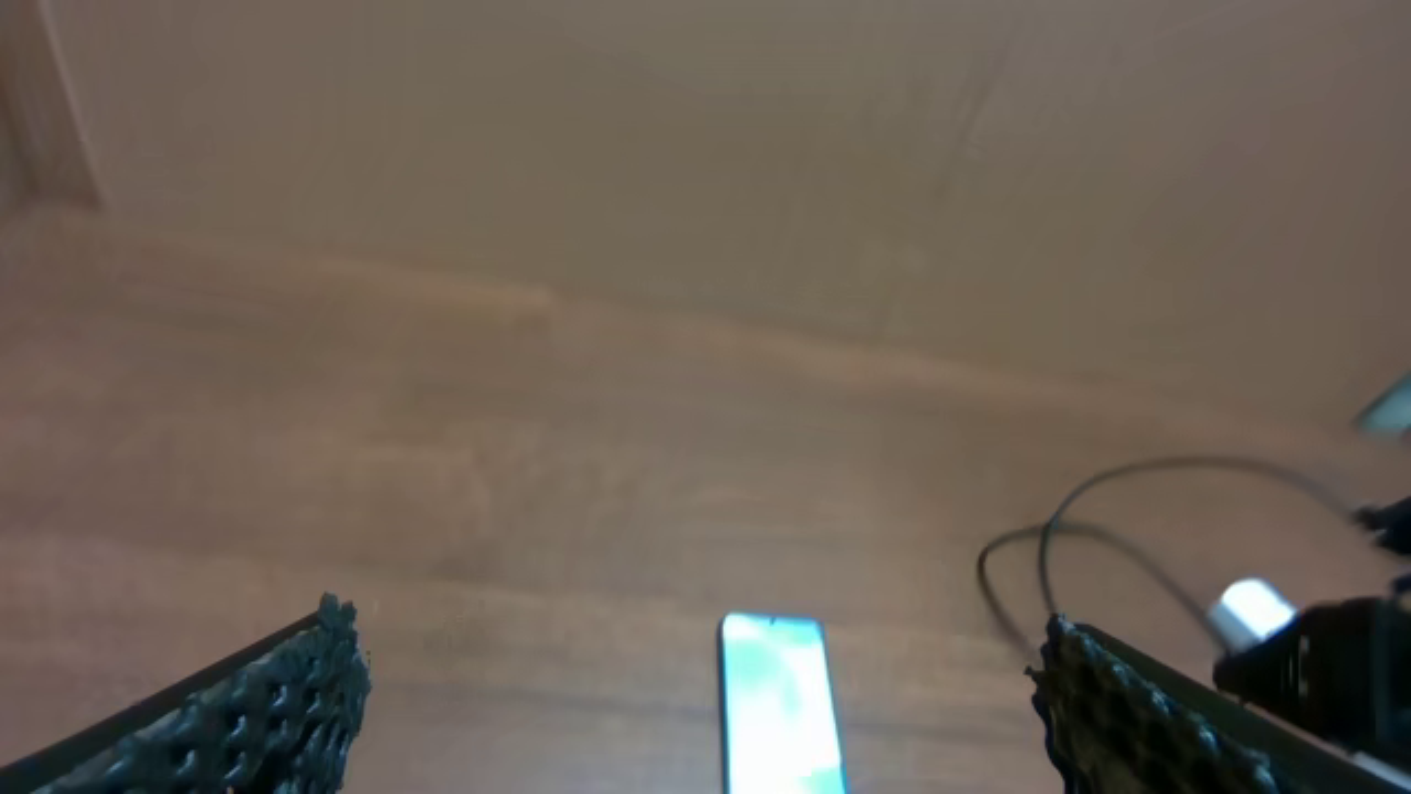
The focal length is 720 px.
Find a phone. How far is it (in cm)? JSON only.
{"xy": [777, 693], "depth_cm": 47.1}
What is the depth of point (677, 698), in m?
0.46
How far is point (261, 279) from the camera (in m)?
0.68
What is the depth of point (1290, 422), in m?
0.91
